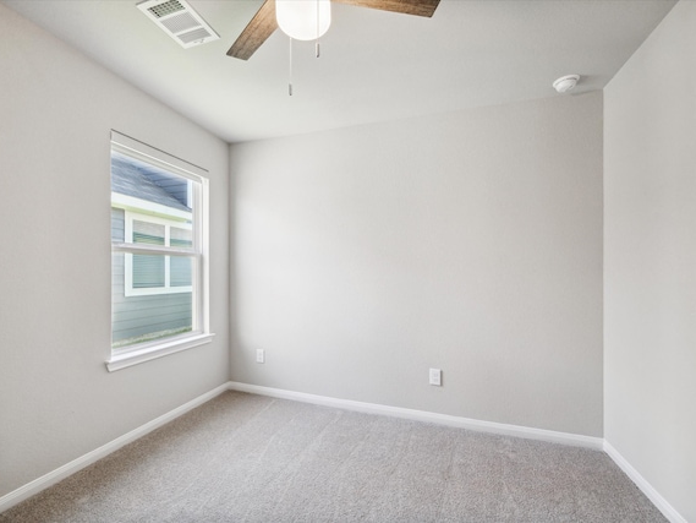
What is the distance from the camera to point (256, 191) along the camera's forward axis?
322cm

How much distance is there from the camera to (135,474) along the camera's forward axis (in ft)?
6.29

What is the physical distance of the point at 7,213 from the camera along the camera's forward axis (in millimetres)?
1617

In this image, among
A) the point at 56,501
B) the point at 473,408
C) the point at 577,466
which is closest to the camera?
the point at 56,501

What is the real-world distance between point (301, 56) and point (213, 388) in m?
2.86

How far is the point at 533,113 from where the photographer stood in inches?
96.2

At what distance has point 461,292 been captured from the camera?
103 inches

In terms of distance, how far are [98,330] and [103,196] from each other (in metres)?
0.86

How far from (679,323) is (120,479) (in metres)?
3.04

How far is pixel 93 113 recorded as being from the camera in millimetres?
2020

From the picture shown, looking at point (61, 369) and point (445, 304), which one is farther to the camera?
point (445, 304)

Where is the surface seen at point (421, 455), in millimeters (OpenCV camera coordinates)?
(483, 1281, 2203)

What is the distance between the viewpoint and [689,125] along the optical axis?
1544 mm

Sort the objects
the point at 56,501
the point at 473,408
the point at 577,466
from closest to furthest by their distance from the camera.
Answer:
the point at 56,501 < the point at 577,466 < the point at 473,408

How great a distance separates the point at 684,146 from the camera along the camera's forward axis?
1571 mm

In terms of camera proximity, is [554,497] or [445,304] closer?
[554,497]

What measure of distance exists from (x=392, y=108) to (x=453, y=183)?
0.76m

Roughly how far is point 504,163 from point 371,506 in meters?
2.40

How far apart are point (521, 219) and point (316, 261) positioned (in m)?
1.70

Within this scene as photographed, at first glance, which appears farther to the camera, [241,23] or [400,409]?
[400,409]

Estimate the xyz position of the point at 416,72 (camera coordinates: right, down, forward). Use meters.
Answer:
(0.44, -1.21, 2.13)

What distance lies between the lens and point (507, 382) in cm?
250

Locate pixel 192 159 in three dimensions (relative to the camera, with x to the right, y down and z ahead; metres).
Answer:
(-1.36, -0.89, 2.84)
